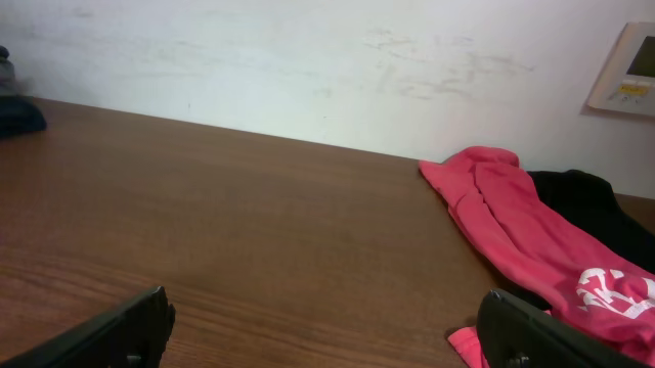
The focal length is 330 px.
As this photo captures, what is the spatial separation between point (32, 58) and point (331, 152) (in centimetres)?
61.1

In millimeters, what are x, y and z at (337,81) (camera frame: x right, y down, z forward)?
(22, -175, 569)

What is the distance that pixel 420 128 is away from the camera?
586 millimetres

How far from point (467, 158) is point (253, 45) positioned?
41.6 cm

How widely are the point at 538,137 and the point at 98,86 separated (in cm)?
82.0

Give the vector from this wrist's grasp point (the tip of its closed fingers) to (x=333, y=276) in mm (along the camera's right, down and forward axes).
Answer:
(9, 60, 244)

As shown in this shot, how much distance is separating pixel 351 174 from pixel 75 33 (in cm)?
56.7

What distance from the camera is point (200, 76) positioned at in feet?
1.978

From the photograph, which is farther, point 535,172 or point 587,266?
point 535,172

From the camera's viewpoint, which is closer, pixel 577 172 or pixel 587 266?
pixel 587 266

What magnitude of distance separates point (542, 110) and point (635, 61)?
12.5 centimetres

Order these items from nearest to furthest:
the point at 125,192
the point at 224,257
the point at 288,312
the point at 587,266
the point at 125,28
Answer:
the point at 288,312, the point at 224,257, the point at 587,266, the point at 125,192, the point at 125,28

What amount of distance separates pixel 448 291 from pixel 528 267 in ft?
0.315

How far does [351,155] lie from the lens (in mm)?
594

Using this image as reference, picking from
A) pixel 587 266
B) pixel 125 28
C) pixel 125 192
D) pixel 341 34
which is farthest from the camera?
pixel 125 28

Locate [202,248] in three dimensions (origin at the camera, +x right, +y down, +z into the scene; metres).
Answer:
(-0.130, 0.070, 0.352)

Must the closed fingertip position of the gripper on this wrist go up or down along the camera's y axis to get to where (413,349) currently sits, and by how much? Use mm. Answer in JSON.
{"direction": "down", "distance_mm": 104}

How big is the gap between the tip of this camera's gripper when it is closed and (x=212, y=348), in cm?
20.8

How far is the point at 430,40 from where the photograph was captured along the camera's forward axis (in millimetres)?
516

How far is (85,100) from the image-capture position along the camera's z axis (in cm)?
66.5

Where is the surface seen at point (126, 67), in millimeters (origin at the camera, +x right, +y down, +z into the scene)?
(-372, -217, 618)

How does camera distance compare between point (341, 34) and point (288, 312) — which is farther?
point (341, 34)

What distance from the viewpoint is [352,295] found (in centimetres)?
31.8

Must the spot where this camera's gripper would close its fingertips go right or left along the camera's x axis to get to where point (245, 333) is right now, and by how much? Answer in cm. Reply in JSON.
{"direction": "left", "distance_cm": 6.5}

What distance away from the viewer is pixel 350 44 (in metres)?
0.536

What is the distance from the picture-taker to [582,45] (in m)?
0.487

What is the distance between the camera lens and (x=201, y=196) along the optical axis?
1.431 ft
